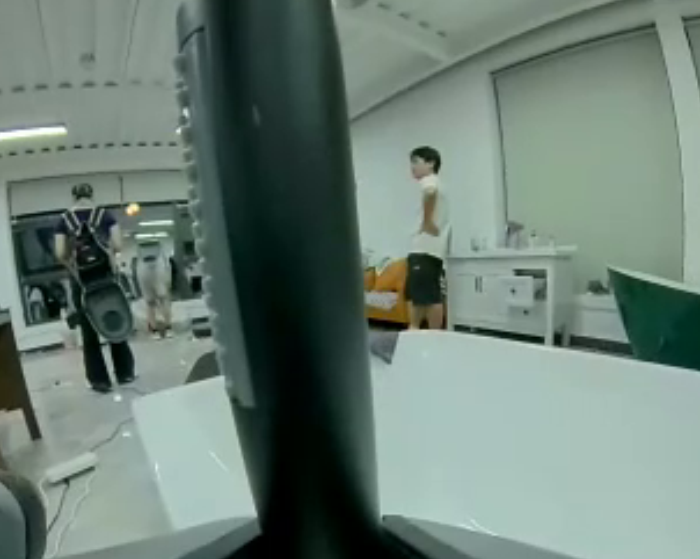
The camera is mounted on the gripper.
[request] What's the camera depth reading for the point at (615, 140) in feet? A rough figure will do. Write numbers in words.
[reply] eight feet
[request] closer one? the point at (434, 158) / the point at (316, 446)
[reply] the point at (316, 446)
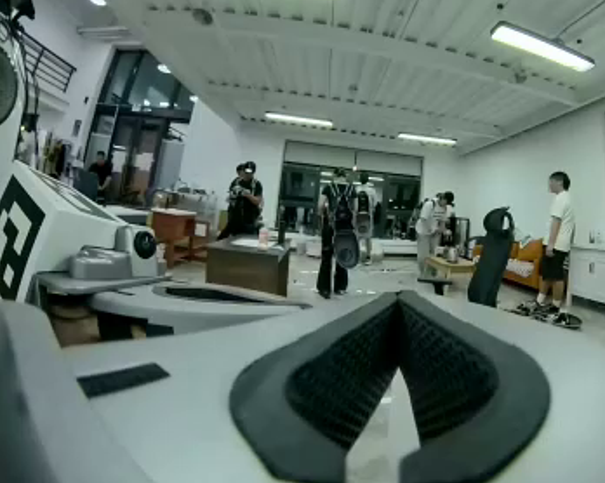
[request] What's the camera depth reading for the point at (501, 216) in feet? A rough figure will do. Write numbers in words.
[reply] four feet
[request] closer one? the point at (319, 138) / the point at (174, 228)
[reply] the point at (174, 228)
